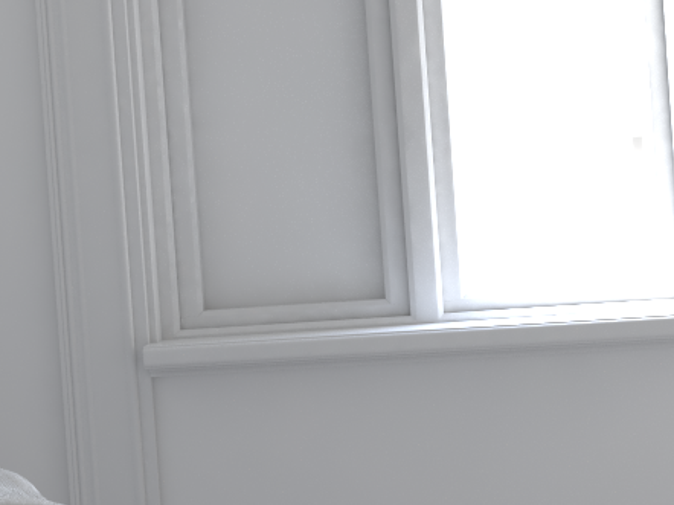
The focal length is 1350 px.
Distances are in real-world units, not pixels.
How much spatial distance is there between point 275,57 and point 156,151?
0.31 m

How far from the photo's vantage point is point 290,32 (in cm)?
275

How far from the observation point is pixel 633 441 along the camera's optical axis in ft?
8.56

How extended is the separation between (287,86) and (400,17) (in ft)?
0.87

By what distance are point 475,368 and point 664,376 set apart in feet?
1.14

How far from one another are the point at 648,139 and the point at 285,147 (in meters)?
0.70

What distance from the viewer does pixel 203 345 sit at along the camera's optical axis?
2517 mm

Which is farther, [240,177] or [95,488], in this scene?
[240,177]

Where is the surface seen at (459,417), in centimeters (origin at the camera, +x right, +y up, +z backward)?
(23, -31, -261)

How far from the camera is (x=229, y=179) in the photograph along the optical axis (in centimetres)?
275

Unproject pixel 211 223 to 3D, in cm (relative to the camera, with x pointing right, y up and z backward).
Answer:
(-26, 6, -275)

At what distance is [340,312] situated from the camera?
2698mm

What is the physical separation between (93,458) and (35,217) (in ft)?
1.58

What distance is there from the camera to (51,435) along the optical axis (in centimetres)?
261

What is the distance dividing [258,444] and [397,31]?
2.78 ft

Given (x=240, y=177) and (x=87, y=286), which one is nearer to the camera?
(x=87, y=286)

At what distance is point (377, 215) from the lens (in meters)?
2.75

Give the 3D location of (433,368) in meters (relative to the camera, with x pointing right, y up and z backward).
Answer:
(0.18, -0.22, -2.61)

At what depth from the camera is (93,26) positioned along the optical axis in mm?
2578

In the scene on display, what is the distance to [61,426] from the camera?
2.61 m
